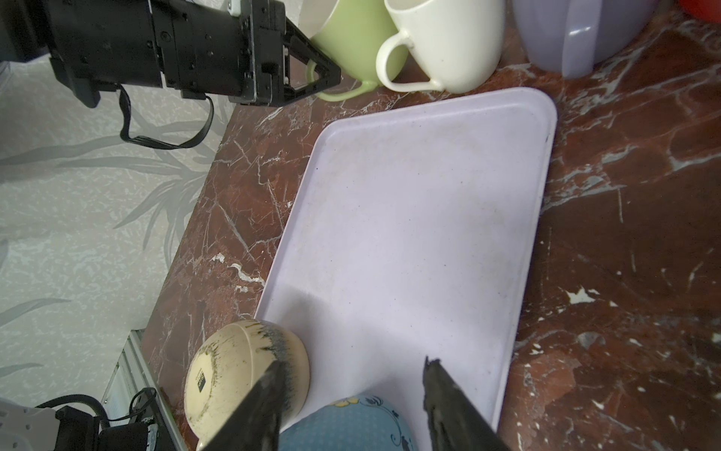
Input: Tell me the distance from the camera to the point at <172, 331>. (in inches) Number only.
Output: 19.3
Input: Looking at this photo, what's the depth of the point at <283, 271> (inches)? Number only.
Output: 13.2
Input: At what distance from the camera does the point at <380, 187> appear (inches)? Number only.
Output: 11.0
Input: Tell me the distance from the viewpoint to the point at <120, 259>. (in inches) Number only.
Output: 23.3
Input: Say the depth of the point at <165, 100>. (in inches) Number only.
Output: 24.2
